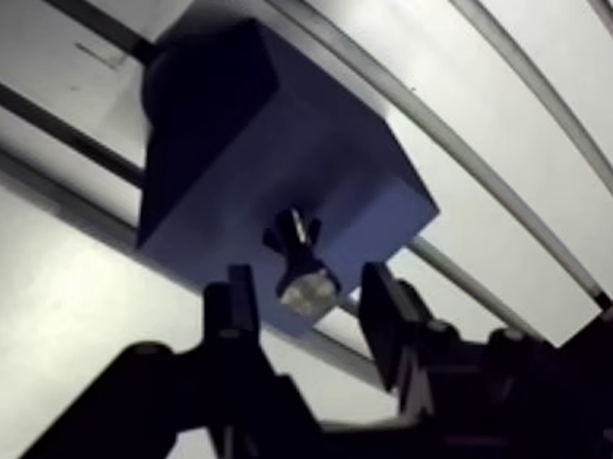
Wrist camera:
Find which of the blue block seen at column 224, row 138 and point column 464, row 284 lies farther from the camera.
Point column 464, row 284.
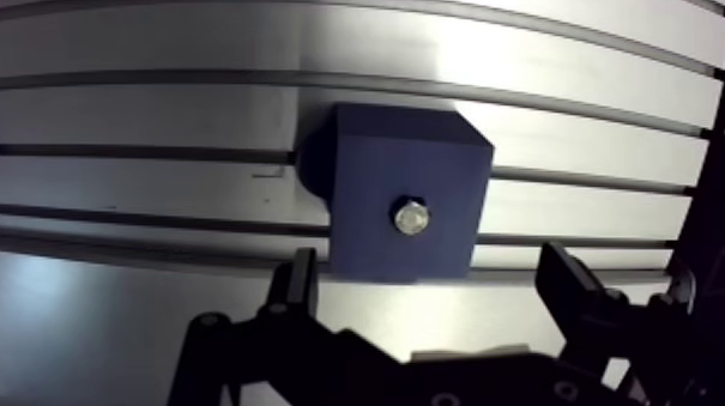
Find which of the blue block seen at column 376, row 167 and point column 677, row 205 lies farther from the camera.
Point column 677, row 205.
